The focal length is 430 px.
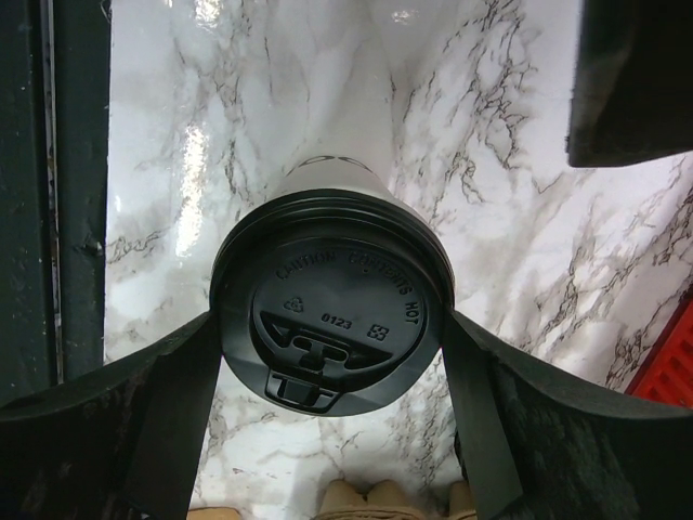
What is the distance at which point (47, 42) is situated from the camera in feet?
0.702

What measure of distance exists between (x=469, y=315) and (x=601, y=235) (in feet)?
0.326

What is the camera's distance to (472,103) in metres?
0.234

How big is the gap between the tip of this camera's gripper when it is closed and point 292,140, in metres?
0.128

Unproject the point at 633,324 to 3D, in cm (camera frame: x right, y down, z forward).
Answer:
(20.8, 4.5, 30.7)

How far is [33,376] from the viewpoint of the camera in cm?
30.4

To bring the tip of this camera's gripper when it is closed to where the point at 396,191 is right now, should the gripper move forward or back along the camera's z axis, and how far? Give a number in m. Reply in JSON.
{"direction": "forward", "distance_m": 0.105}

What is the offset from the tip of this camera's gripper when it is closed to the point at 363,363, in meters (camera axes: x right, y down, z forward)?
(0.011, 0.017, 0.006)

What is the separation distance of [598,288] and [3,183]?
0.380 metres

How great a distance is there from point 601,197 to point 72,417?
28.7cm

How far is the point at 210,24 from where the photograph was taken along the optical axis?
21.1 cm

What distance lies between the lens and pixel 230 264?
13.5cm

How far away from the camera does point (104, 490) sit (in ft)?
0.243

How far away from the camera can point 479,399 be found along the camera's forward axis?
10.3 centimetres

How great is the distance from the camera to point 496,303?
11.56 inches

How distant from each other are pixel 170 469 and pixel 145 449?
16 millimetres

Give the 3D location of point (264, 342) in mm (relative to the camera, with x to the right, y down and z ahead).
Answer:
(-30, 28, 150)

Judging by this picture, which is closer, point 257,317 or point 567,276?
point 257,317

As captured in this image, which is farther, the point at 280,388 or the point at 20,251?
the point at 20,251

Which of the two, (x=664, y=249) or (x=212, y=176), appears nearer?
(x=212, y=176)

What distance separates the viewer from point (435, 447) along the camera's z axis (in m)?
0.356

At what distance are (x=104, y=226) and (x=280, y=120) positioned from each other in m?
0.129

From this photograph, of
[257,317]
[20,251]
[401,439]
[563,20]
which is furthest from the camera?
[401,439]

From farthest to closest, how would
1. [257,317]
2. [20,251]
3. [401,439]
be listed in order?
[401,439], [20,251], [257,317]

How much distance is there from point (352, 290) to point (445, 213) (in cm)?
14.2

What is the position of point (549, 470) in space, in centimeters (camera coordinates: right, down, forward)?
(3.2, 3.4, 6.8)

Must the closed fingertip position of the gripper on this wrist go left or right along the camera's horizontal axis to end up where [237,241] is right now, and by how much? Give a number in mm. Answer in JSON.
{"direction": "left", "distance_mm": 30}
